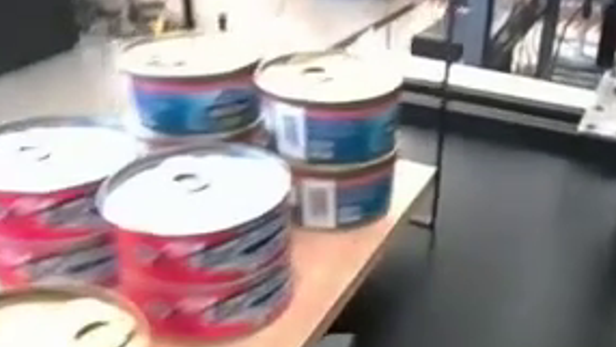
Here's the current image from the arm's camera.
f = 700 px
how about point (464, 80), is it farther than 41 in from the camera no
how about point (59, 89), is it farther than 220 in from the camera no
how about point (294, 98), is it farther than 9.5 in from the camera yes
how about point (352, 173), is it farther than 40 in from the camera no
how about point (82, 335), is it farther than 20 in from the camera no
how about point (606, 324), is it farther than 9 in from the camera yes
